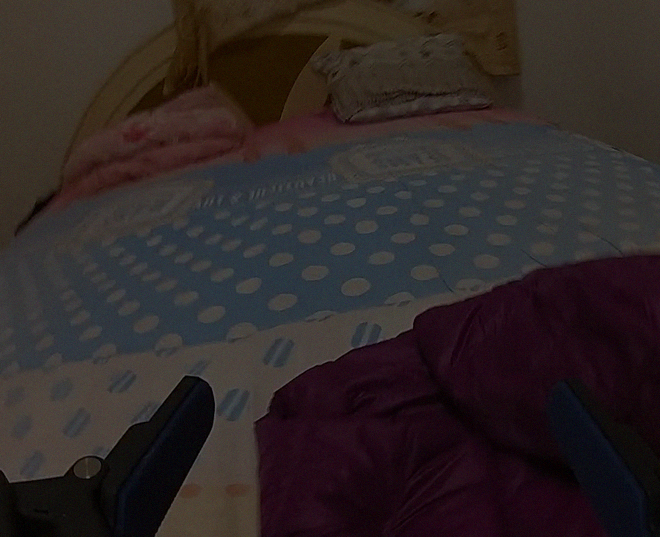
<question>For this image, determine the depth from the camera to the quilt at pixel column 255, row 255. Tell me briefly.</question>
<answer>515 mm.</answer>
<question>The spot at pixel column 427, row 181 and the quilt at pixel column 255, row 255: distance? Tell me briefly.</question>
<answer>Roughly 324 mm in a straight line.</answer>
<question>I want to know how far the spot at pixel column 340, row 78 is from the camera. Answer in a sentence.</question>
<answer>The spot at pixel column 340, row 78 sits about 1358 mm away.</answer>
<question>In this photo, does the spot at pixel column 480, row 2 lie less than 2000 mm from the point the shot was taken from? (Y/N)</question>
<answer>Y</answer>
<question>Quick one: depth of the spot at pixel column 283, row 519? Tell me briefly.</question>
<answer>176 mm, roughly.</answer>
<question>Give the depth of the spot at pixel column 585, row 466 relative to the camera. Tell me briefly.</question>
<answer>About 77 mm from the camera.</answer>
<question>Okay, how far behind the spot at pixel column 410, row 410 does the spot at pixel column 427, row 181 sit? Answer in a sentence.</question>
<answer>The spot at pixel column 427, row 181 is farther by 431 mm.</answer>
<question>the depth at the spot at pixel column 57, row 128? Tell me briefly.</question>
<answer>Roughly 1467 mm from the viewpoint.</answer>
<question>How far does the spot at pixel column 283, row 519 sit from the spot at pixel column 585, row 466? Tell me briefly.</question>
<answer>Roughly 151 mm.</answer>
